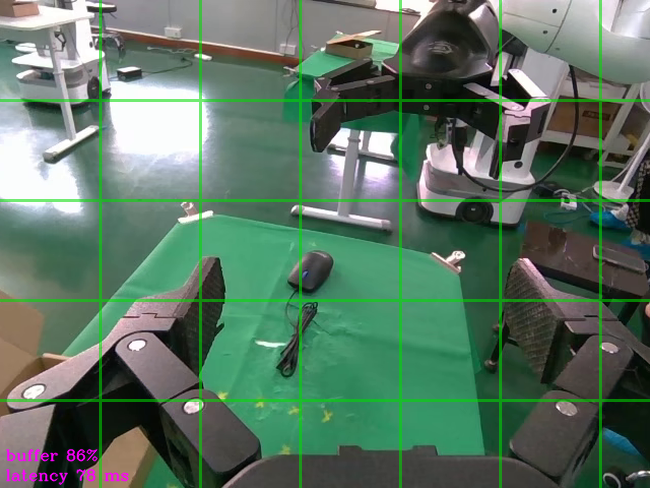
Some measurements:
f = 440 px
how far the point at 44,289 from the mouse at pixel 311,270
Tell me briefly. Roughly 126.3 cm in a straight line.
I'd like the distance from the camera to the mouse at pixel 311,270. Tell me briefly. Roughly 77.5 cm from the viewpoint.
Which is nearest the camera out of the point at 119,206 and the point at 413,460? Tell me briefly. The point at 413,460 sits closer.
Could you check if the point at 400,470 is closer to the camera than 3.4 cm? Nope
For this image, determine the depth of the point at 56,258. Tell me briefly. 171.5 cm, roughly.
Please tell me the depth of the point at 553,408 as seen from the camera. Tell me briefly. Looks like 8.2 cm.
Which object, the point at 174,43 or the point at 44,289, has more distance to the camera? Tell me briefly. I'd go with the point at 174,43.
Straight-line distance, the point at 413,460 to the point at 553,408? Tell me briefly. I get 3.2 cm.
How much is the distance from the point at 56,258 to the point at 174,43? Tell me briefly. Looks like 333.8 cm.
